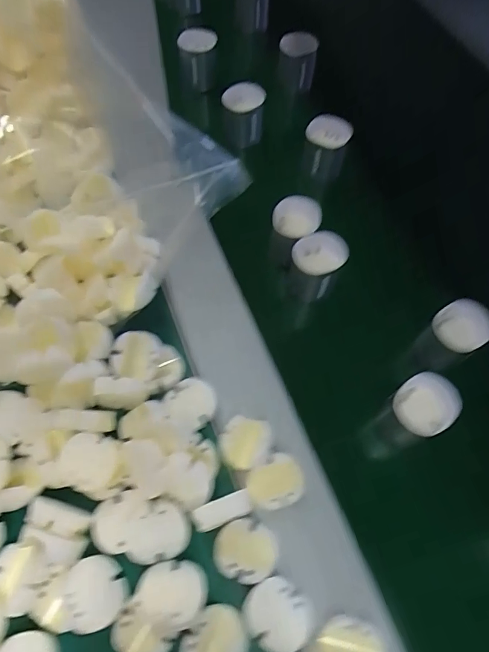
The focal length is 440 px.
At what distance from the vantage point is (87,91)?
0.286 m

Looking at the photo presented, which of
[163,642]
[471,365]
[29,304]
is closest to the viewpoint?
[163,642]

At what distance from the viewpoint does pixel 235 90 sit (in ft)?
1.050

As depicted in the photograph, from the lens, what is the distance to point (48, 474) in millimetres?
204

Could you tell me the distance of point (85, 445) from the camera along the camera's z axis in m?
0.207

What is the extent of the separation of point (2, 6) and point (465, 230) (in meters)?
0.516

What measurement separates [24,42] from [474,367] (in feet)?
2.146

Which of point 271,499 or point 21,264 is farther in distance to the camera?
point 21,264

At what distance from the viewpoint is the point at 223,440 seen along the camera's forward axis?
0.222 metres

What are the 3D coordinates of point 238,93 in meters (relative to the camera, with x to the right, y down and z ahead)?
(-0.005, -0.172, 0.323)

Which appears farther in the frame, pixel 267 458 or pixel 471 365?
pixel 471 365

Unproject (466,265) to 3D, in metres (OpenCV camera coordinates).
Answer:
(0.299, -0.082, 0.589)

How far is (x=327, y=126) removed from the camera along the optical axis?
0.311m

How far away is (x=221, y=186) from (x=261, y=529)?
176mm

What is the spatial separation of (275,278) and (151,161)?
0.352 feet

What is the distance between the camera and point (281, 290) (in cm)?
30.5

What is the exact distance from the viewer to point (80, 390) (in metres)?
0.222

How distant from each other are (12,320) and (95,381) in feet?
0.187

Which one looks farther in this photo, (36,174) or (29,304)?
(36,174)

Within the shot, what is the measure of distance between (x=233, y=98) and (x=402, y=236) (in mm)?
292

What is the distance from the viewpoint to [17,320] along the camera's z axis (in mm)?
230

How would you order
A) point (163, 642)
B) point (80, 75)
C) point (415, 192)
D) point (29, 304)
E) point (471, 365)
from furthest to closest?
point (471, 365), point (415, 192), point (80, 75), point (29, 304), point (163, 642)

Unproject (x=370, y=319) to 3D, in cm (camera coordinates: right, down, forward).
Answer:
(17.8, -0.9, 61.6)
